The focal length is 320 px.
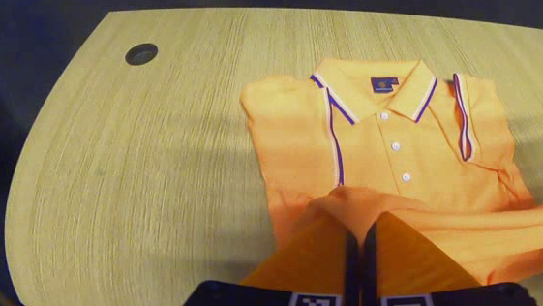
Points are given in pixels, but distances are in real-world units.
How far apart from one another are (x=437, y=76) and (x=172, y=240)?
1.389ft

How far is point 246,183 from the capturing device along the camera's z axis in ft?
1.055

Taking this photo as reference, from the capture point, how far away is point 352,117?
356 mm

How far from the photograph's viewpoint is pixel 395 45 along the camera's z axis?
1.468 ft

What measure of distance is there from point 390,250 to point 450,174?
247 millimetres

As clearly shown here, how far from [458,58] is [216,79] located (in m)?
0.387

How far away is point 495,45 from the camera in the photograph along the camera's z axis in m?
0.436

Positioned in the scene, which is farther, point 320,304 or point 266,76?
point 266,76

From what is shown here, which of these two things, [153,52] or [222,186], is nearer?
[222,186]

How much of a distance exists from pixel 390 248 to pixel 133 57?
47.5 cm

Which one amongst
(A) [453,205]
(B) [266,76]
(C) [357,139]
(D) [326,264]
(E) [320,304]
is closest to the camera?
(E) [320,304]

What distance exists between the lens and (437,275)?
0.285ft

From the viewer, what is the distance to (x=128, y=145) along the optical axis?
0.351m

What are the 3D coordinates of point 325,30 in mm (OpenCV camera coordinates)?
(85, -231, 474)

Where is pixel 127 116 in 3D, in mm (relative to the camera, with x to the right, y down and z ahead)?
(-192, -41, 377)

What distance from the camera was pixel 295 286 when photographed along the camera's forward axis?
9.3 centimetres

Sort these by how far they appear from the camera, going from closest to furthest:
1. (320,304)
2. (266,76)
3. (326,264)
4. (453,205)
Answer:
(320,304)
(326,264)
(453,205)
(266,76)

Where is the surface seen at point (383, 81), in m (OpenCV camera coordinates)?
(0.153, -0.109, 0.391)

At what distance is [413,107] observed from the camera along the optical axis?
35.6 centimetres

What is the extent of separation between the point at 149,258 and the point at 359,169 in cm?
24.3

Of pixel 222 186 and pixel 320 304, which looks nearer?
pixel 320 304

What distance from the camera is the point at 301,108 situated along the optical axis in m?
0.367

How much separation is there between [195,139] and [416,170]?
0.251 meters
